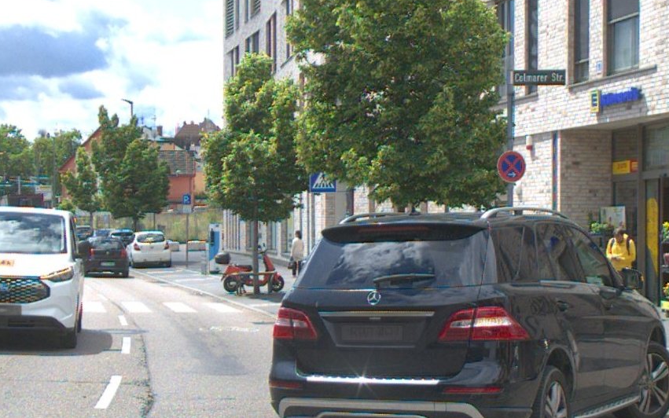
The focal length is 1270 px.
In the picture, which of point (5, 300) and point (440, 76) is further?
point (440, 76)

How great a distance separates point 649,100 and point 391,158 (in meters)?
8.32

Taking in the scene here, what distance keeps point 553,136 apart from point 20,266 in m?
14.9

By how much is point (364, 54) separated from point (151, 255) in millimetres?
36687

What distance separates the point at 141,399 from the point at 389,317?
5.21 m

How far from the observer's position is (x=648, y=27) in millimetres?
24723

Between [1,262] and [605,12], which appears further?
[605,12]

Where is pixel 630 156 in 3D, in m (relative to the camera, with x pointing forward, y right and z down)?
(28.83, 6.67, -1.11)

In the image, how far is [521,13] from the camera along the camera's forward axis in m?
30.5

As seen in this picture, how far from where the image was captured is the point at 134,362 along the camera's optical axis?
16.4 metres

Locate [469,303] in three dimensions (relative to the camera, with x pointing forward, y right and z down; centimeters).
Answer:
(798, 85, 57)

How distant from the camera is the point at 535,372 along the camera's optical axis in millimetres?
8003

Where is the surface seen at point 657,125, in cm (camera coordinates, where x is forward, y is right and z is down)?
(2795, 704, -173)

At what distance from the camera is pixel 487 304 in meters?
7.97

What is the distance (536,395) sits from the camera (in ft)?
25.8

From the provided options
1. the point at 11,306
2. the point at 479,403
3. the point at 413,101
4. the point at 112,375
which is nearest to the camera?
the point at 479,403

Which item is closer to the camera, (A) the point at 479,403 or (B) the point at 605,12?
(A) the point at 479,403

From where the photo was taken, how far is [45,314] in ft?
56.8

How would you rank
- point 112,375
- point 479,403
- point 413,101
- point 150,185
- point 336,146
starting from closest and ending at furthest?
point 479,403, point 112,375, point 413,101, point 336,146, point 150,185

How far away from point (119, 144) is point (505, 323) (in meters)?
53.4

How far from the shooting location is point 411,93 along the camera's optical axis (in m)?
18.6

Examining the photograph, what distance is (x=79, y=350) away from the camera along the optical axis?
17766mm

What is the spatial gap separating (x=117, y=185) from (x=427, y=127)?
140 feet
